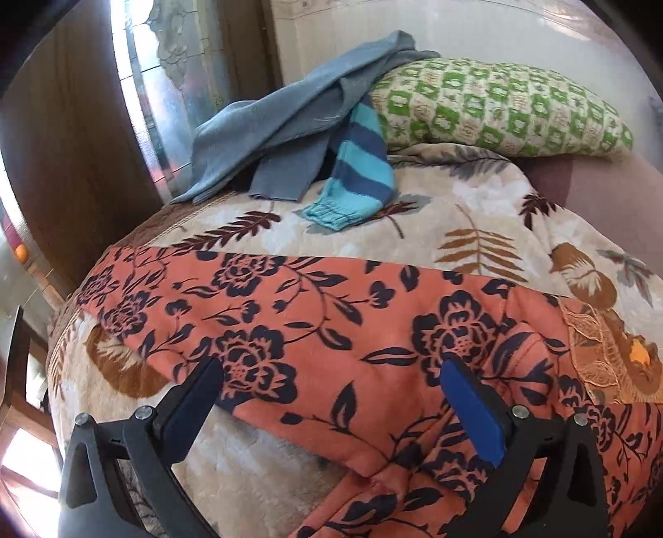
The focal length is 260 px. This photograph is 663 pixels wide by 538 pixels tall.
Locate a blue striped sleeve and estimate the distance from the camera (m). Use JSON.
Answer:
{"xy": [359, 178], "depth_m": 0.322}

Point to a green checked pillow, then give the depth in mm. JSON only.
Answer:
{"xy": [497, 108], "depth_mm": 248}

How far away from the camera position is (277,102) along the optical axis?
288 millimetres

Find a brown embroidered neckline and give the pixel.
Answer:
(609, 356)

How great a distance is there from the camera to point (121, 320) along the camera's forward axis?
18.5cm

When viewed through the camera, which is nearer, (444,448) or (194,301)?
(444,448)

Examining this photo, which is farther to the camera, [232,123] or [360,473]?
[232,123]

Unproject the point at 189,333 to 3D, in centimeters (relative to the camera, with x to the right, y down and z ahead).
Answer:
(-11.1, 3.9, 17.7)

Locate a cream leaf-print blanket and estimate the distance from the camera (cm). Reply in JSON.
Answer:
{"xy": [477, 215], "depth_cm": 27.6}

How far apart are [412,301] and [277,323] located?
103mm

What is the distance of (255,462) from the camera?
4.50 inches

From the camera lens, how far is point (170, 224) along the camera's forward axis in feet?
1.075

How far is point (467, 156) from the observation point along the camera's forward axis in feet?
1.040

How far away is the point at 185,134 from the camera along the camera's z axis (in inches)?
23.85

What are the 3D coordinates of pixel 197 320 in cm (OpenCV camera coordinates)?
(-10.9, 3.0, 18.7)

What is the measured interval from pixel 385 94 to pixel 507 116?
193 mm

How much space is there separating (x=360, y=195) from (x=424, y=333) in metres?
0.206

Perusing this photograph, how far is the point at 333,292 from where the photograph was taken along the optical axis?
0.658 ft

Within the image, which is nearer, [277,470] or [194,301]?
[277,470]

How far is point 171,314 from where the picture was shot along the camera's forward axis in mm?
190

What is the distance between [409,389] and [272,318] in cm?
11.1

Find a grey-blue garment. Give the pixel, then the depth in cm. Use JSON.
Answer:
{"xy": [290, 120], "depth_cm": 30.2}
